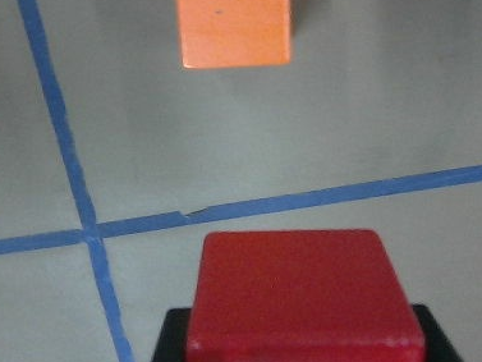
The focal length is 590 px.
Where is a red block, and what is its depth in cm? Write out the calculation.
Position in the image: (304, 338)
Opposite edges: (189, 330), (421, 330)
Size in the image = 421 - 189 = 232 px
Physical size ≈ 4.9 cm
Depth = focal length * physical size / size in the image = 590 * 4.9 / 232 = 12.5 cm
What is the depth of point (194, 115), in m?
0.32
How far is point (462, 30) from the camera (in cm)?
30.2
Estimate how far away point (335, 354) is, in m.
0.12
